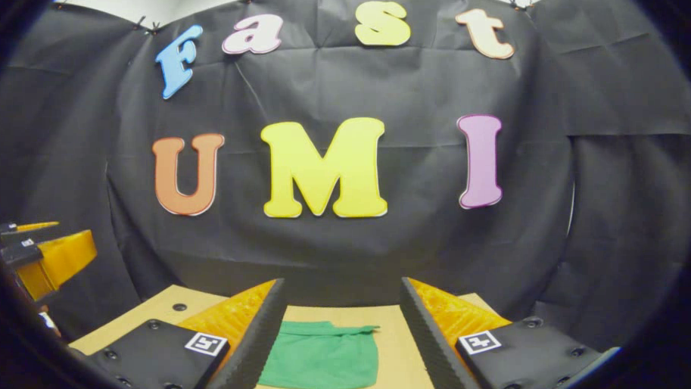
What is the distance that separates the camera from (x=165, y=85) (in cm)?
62.5

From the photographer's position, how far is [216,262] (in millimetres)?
685

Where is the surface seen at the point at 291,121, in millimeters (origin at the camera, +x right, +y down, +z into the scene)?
(-155, -237, 657)

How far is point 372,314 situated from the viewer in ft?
2.171

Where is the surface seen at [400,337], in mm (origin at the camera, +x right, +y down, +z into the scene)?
(147, 436, 527)

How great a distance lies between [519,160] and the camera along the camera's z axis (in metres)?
0.617

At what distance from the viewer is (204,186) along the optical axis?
66.0 cm

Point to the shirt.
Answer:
(321,365)

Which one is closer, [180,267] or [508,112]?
[508,112]

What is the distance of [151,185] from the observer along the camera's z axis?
2.153 ft

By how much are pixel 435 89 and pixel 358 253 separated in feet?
1.954

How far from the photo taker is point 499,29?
1.872ft

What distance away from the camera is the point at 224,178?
660 mm

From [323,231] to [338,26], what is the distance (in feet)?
2.456

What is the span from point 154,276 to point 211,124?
0.704 meters

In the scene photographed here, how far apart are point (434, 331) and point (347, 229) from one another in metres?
0.594
